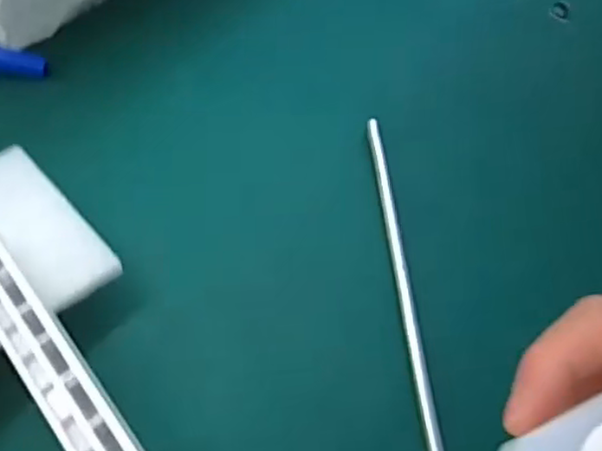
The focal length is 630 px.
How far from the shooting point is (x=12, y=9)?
1.140 ft

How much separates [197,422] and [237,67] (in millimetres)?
210

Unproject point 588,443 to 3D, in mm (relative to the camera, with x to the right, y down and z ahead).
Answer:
(76, 57, 169)

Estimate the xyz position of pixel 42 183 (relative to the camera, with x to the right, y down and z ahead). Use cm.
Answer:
(-12.0, -2.1, 30.8)

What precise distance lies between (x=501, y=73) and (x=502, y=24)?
0.108 ft

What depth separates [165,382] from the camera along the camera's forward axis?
303 mm

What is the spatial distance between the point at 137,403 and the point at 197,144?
0.480 ft

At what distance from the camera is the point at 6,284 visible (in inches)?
10.00

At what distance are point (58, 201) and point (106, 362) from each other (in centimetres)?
7.7

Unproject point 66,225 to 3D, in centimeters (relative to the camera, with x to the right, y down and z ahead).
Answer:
(-10.5, -0.2, 29.8)

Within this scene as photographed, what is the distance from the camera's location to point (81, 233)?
0.30 metres

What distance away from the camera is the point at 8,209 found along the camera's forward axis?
29.4cm

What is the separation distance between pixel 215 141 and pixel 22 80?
4.53 inches

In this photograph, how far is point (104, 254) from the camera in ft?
0.97

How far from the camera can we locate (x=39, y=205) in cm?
30.0

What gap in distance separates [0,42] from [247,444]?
0.831ft

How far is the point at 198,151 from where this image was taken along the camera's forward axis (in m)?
0.37

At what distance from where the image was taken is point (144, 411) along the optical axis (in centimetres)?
29.4
